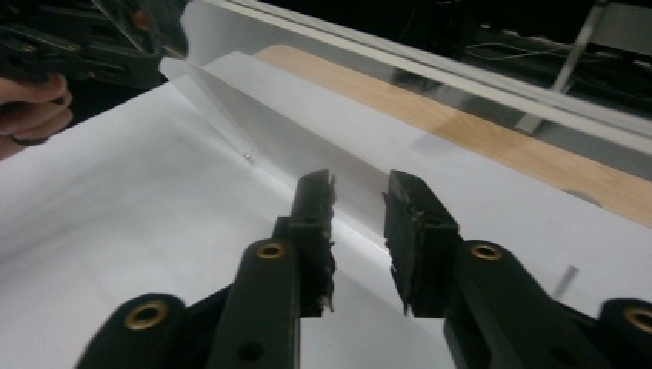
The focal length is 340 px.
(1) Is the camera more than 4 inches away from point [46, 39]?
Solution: Yes.
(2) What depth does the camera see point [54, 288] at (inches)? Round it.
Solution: 11
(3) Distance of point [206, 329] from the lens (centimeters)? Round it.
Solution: 6
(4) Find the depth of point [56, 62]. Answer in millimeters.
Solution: 197
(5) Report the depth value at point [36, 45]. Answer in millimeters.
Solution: 198
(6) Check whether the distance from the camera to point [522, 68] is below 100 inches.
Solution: Yes.
